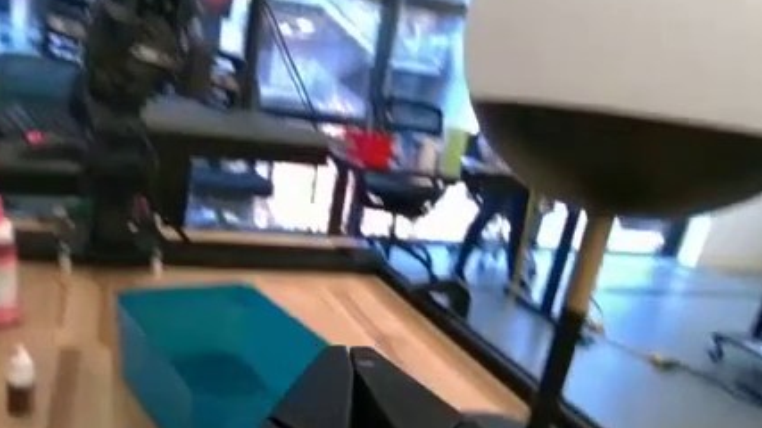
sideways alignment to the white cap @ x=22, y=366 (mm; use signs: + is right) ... -203
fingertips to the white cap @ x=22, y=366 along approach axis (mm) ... 252
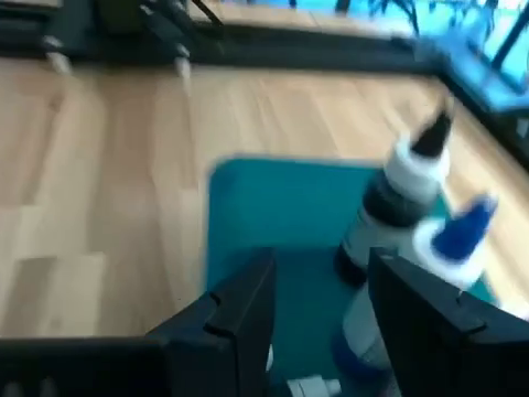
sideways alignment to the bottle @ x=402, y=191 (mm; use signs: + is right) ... +40
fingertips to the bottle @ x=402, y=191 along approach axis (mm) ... 62
